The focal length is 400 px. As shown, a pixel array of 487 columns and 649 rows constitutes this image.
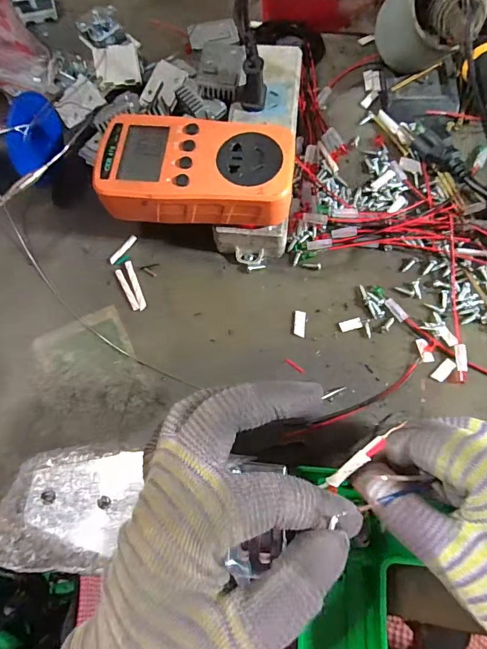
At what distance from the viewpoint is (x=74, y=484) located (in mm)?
239

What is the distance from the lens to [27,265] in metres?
0.306

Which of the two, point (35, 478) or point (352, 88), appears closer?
point (35, 478)

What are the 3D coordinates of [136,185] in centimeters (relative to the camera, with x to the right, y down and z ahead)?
(-6.8, -8.8, 25.3)

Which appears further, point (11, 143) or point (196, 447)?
point (11, 143)

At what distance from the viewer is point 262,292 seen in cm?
30.0

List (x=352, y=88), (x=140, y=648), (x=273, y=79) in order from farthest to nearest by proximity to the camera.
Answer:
(x=352, y=88) > (x=273, y=79) > (x=140, y=648)

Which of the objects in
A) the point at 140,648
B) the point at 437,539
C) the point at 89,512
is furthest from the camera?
the point at 89,512

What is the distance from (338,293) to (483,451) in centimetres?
15.2

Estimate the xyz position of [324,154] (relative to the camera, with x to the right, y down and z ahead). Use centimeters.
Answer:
(6.7, -14.1, 33.3)

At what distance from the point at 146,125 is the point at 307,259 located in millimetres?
146

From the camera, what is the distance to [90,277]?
0.303 m

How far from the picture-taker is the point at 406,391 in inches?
10.79

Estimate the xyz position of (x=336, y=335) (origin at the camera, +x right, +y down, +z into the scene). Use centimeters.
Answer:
(6.7, 0.8, 28.8)

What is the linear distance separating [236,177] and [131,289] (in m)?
0.114

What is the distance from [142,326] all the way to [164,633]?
0.190m

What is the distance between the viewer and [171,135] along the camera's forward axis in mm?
265

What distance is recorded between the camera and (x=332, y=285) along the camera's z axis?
0.987 ft

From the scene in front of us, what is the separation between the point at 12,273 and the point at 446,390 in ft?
1.069

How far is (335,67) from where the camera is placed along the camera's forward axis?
0.370 m

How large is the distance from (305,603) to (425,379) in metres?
0.175

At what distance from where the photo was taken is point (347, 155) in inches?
13.22

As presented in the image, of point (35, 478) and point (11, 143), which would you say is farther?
point (11, 143)
